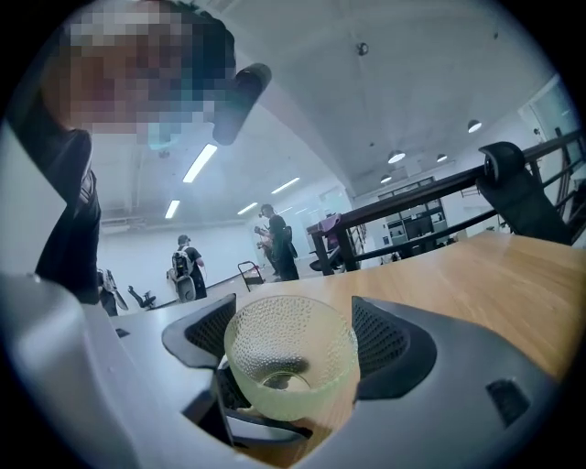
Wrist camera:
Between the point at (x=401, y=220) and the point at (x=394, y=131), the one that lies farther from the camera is the point at (x=401, y=220).
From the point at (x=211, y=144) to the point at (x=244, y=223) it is 4.86 m.
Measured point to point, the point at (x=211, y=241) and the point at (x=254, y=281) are 4.06 m apart.
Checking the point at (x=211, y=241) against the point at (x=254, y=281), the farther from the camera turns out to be the point at (x=211, y=241).
